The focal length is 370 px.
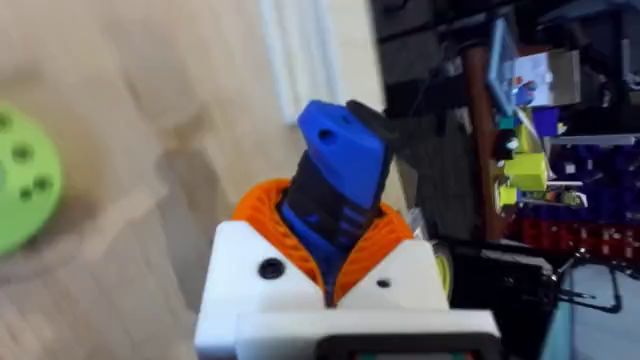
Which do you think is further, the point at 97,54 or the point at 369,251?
the point at 97,54

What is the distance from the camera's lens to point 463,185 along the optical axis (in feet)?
10.51

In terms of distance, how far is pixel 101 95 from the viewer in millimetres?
238

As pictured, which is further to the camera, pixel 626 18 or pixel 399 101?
pixel 626 18

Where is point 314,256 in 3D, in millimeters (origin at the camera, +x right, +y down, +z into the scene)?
(-4, 37, 162)

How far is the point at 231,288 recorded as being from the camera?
0.14 meters

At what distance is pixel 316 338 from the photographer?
0.12 meters

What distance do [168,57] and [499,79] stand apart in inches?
50.40

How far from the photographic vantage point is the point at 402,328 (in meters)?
0.10

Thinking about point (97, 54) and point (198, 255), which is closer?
point (97, 54)

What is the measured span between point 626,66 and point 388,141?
324.8 cm

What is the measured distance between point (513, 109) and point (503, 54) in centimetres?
21.0

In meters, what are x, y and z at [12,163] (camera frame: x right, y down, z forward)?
(-0.159, -0.006, 0.186)

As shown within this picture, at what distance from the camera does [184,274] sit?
0.28 meters

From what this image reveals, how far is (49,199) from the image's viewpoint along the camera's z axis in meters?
0.20

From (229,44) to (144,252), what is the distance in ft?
0.61

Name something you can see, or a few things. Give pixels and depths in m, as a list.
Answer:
- screwdriver [336, 164]: 0.144 m

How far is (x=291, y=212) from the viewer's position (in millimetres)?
164
